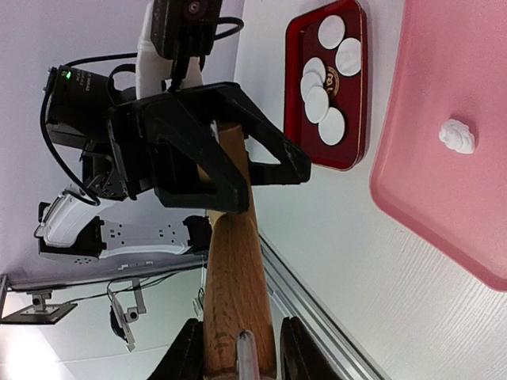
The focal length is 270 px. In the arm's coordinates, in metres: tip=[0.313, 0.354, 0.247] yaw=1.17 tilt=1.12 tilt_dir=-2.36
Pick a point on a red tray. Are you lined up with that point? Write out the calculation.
Red tray: pixel (303, 47)
Going straight down, the gripper lands at: (469, 227)
Gap right in the picture: about -0.263 m
Gap up in the picture: about 0.254 m
Picture right, in the arm's axes = (cos(yaw), sin(yaw)) = (cos(1.17), sin(1.17)) = (0.390, 0.921)
Picture up, in the arm's axes = (-sin(yaw), cos(yaw)) = (-0.921, 0.390)
Move = gap right * picture right + gap up * picture up = -0.263 * (0.390, 0.921) + 0.254 * (-0.921, 0.390) = (-0.337, -0.143) m
New position = tip + move = (0.313, 0.354) + (-0.337, -0.143) = (-0.024, 0.211) m
Length of the move = sqrt((-0.337)^2 + (-0.143)^2) = 0.366 m
Lined up (within 0.02 m)? 0.366 >= 0.02, so no
